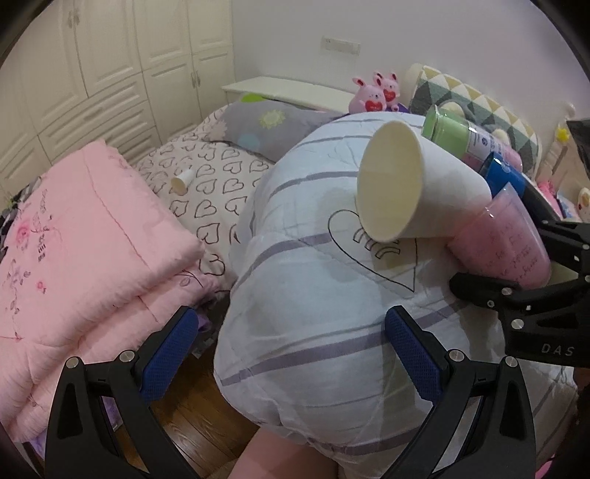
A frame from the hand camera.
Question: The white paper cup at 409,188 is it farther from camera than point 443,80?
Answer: nope

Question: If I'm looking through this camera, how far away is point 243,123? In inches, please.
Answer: approximately 37.0 inches

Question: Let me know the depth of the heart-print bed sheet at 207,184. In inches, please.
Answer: approximately 32.3 inches

